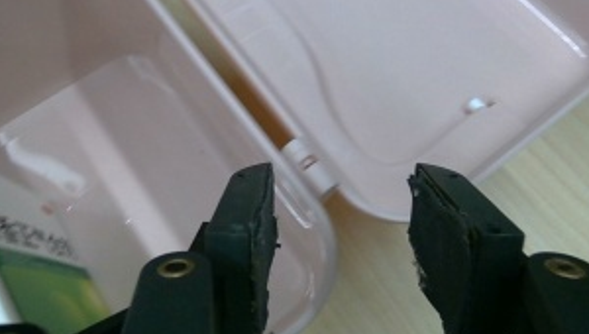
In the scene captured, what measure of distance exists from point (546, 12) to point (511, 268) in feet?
0.59

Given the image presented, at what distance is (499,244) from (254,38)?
138 millimetres

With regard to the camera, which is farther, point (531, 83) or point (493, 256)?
point (531, 83)

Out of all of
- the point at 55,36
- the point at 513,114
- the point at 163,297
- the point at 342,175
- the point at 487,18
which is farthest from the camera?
the point at 55,36

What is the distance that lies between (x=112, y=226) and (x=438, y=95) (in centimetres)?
19.8

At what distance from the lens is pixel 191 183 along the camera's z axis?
264 mm

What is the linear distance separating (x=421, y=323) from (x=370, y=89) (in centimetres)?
13.9

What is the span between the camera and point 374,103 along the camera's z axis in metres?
0.18

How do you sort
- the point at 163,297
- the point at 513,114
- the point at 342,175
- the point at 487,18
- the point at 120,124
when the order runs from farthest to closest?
1. the point at 120,124
2. the point at 487,18
3. the point at 513,114
4. the point at 342,175
5. the point at 163,297

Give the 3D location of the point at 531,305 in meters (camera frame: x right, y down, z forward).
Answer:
(0.036, 0.021, 0.063)

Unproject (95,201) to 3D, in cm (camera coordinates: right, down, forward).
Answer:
(-12.1, 2.1, 26.3)

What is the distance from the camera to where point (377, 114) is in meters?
0.18

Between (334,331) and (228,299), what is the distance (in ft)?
0.59

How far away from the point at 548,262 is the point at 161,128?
246 millimetres

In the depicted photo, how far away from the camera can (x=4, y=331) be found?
0.06 meters

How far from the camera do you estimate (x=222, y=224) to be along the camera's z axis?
7.4 centimetres

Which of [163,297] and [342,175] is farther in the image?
[342,175]

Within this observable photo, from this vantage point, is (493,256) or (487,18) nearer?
(493,256)

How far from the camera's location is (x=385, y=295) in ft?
0.80

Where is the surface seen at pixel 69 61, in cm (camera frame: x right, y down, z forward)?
(-14.0, -6.6, 26.9)

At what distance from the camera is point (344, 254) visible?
0.820 ft

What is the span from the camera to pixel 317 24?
19.3 cm

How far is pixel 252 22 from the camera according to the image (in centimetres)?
18.3
